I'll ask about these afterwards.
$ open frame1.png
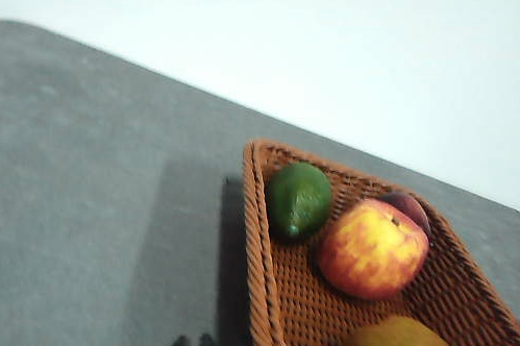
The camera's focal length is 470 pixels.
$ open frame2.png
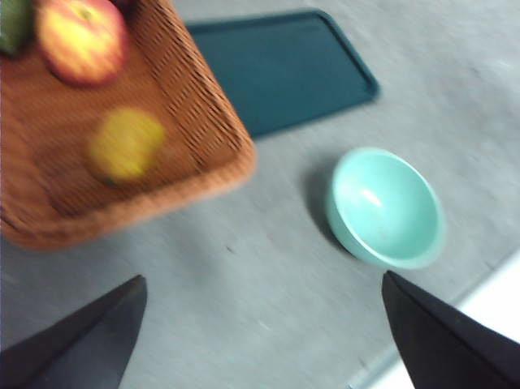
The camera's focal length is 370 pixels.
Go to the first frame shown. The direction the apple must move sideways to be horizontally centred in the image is left.
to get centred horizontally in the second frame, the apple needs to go right.
